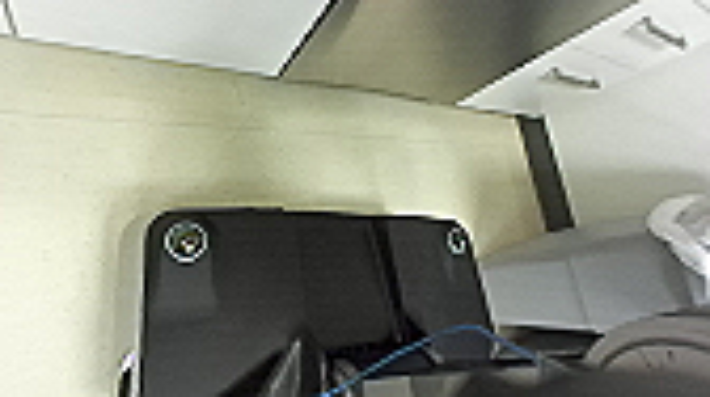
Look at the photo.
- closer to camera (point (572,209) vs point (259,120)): Point (259,120)
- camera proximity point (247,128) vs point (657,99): Point (247,128)
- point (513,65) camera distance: 42 inches
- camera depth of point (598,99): 53 inches
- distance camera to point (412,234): 30 inches
